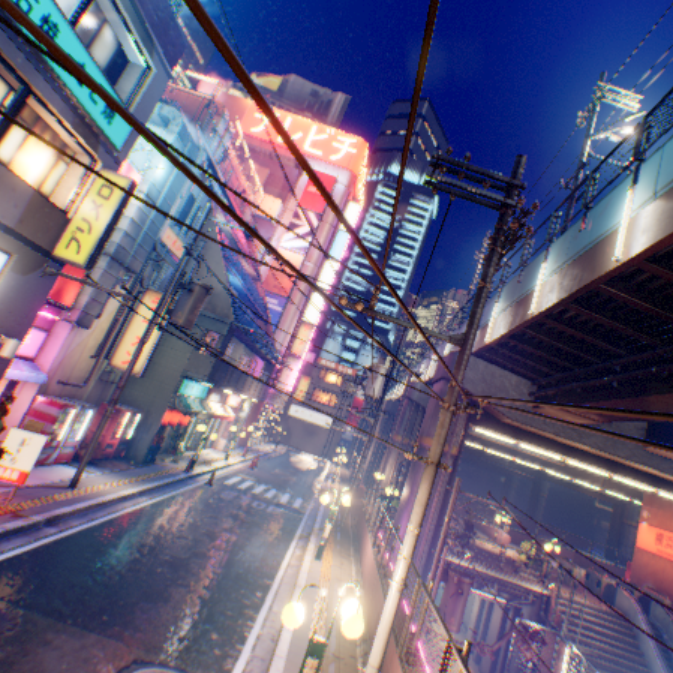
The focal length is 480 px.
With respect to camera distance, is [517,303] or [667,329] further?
[517,303]

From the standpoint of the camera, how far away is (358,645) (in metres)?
11.1

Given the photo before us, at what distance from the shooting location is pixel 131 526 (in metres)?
14.8

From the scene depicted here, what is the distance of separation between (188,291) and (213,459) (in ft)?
56.2

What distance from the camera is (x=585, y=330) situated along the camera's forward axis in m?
14.4

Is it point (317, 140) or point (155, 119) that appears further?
point (317, 140)

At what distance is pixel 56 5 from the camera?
9.36 meters

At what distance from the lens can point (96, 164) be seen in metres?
12.5

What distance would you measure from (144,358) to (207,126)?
16734 millimetres

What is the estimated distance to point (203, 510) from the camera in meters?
19.1

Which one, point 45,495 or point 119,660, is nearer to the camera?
point 119,660

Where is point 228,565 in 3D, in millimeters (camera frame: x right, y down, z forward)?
(-2844, 6189, 14135)

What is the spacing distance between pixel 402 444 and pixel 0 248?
29.1m

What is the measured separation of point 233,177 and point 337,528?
2373 cm

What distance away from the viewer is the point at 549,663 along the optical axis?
22685mm

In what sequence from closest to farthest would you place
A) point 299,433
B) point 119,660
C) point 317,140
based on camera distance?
point 119,660
point 317,140
point 299,433

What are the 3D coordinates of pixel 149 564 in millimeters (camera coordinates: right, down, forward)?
(-4362, 5346, 12527)

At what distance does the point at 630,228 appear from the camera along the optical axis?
380 inches

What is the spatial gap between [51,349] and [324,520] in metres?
13.6

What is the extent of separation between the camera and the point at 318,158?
4903 cm

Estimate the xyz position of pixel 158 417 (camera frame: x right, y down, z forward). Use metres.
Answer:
(-8.00, 3.55, 23.44)

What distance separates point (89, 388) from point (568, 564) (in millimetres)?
26710

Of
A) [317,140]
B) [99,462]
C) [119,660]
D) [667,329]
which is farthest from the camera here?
[317,140]
